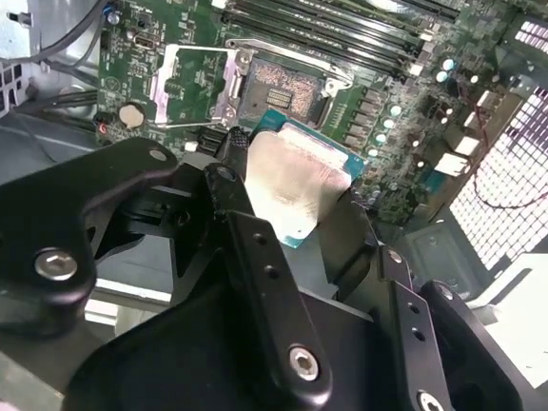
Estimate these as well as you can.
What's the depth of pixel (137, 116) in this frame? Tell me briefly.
Maybe 0.309 m.
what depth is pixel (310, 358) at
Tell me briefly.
Around 0.064 m.
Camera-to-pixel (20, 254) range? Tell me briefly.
The camera is 0.058 m from pixel (20, 254).
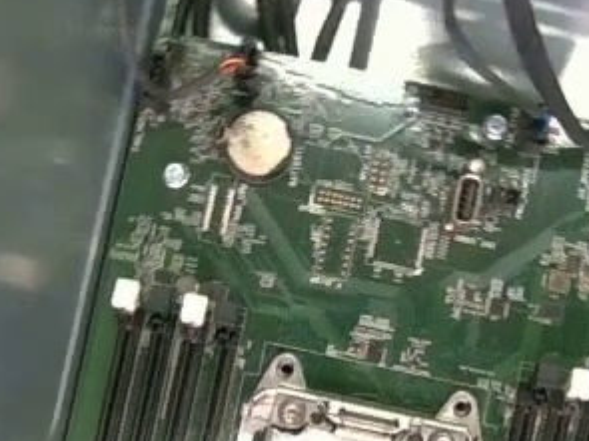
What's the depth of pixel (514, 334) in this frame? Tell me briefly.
Maybe 0.242 m.
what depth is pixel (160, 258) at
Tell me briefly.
Around 0.249 m.
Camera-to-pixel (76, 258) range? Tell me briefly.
The camera is 0.231 m from pixel (76, 258).
